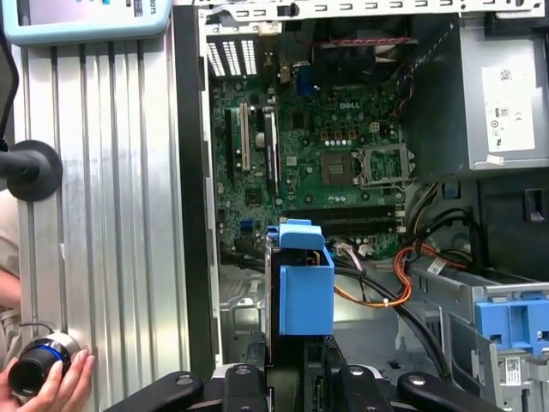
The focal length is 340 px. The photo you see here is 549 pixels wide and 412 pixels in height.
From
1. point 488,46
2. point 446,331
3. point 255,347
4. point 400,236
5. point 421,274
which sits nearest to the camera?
point 255,347

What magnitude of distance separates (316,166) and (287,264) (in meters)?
0.330

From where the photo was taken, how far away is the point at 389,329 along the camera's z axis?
18.05 inches

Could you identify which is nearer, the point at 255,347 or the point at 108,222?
the point at 255,347

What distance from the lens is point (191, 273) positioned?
0.285m

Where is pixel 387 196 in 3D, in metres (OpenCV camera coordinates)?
(0.148, -0.017, 0.444)

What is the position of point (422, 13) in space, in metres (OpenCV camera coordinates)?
(0.129, -0.172, 0.293)

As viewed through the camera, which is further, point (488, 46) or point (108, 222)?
point (108, 222)

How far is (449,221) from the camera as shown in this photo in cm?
45.2

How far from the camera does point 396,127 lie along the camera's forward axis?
1.462ft

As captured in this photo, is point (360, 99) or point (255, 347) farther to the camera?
point (360, 99)

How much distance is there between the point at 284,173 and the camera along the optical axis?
1.457 feet

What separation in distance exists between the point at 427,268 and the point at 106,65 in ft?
1.640

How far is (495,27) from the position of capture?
300mm

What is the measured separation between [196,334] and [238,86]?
31.2cm

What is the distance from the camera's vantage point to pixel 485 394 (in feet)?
0.942

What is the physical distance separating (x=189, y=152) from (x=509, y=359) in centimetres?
33.3

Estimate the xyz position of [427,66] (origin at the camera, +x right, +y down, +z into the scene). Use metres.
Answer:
(0.170, -0.159, 0.373)

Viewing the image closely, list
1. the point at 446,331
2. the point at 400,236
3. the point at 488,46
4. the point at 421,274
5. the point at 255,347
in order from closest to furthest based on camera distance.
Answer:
1. the point at 255,347
2. the point at 488,46
3. the point at 446,331
4. the point at 421,274
5. the point at 400,236

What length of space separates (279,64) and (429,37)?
0.549 ft

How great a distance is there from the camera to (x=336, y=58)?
33.1 centimetres

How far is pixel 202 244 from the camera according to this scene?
0.938 ft

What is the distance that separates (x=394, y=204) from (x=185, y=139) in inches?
10.96
